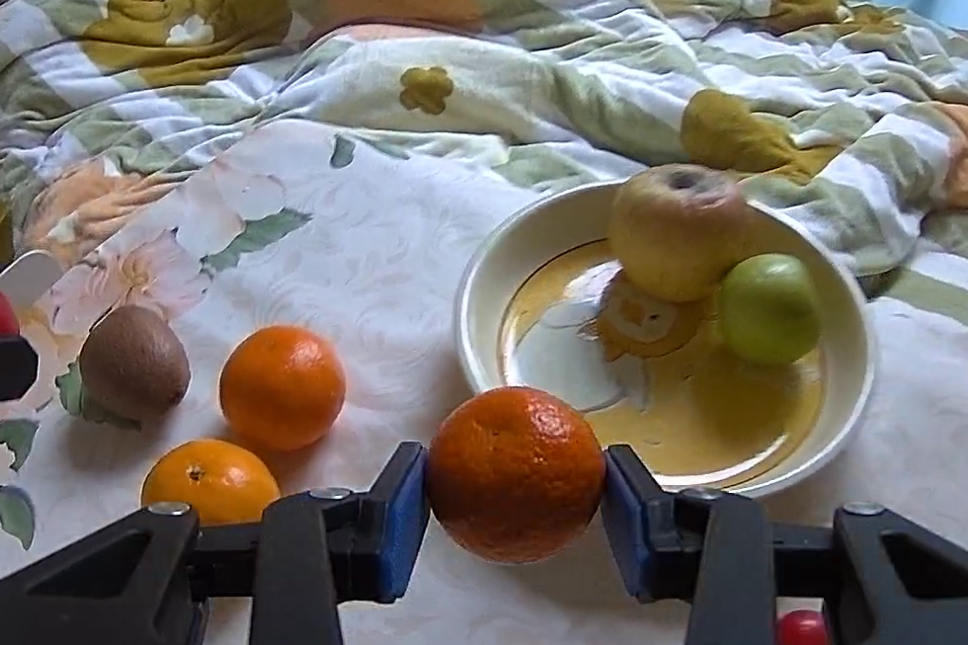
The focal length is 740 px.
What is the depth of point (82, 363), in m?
0.310
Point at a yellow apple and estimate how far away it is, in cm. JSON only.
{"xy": [676, 231], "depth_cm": 32.8}
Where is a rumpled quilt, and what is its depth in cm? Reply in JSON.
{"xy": [500, 6], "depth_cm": 92.7}
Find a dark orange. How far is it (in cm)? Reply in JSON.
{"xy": [516, 472], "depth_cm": 12.1}
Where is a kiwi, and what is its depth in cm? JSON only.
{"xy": [135, 364], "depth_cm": 30.5}
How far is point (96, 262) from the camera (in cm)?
39.5
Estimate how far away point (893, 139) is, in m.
0.700
